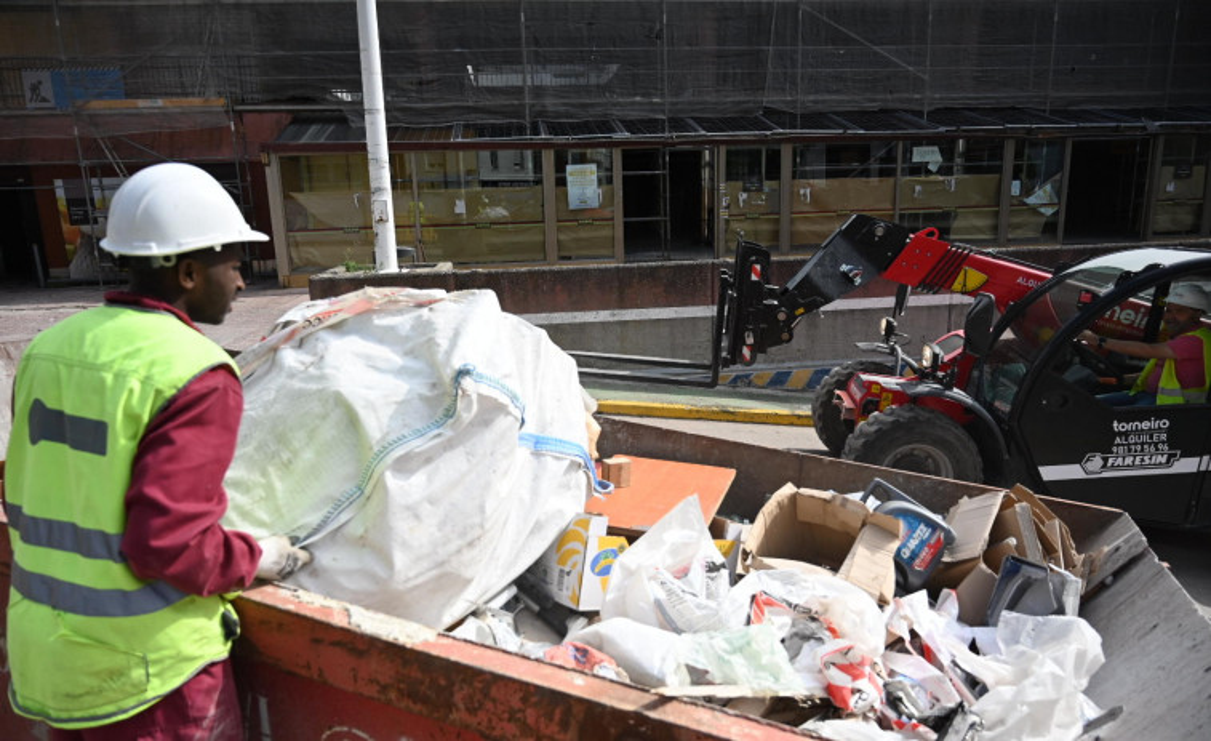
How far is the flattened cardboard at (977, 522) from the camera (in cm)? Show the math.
Edge pixels: (1003, 491), (943, 561)
True size ~ 36.9 cm
Size in the image = sqrt((1003 - 943)**2 + (561 - 491)**2) = 92 px
Focal length ~ 850 px
Distance = focal length * true size / size in the image = 850 * 36.9 / 92 = 340.9 cm
